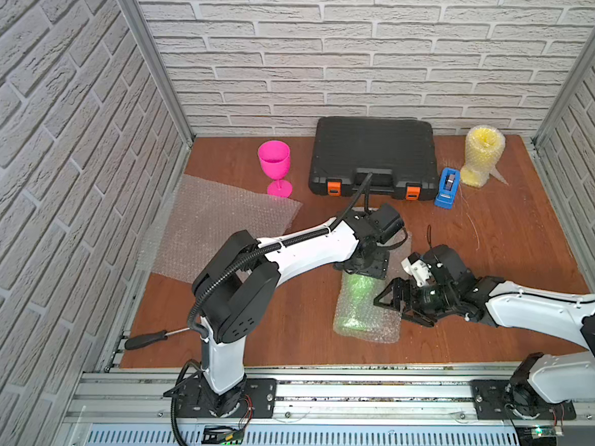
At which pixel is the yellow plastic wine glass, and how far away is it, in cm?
(486, 144), 101.2 cm
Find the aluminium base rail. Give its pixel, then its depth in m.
(309, 413), 0.742 m
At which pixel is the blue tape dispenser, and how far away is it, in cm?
(450, 179), 105.4 cm
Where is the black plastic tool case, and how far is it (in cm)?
(398, 159), 107.3 cm
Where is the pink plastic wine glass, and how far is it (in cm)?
(273, 154), 99.1 cm
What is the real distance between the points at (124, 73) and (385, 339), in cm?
88.9
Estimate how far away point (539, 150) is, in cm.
126.4
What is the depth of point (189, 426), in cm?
73.6
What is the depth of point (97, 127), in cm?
80.8
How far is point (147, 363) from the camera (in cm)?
80.2
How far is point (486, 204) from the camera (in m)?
1.071
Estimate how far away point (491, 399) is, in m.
0.752
